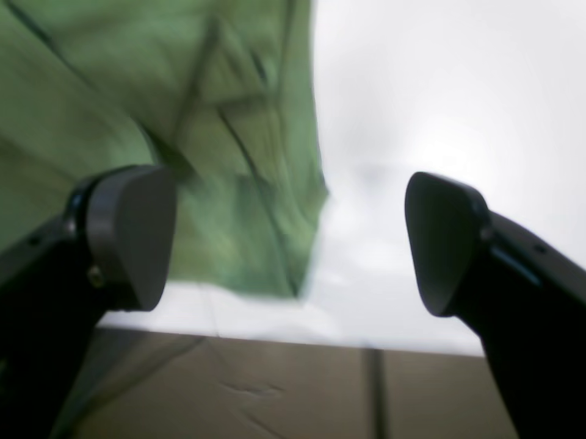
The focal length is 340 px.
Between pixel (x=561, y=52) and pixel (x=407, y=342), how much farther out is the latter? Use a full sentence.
Pixel (x=407, y=342) sits deeper in the scene than pixel (x=561, y=52), by 7.3 cm.
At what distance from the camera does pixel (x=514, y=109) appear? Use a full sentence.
The depth of pixel (x=514, y=109) is 16.7 cm.
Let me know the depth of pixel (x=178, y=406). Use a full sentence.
The z-distance from the camera to pixel (x=178, y=406) is 30.1 cm.
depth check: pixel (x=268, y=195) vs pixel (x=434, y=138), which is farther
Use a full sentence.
Comparing pixel (x=434, y=138) and pixel (x=268, y=195), the more distant object is pixel (x=268, y=195).
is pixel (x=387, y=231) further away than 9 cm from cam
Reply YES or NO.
YES
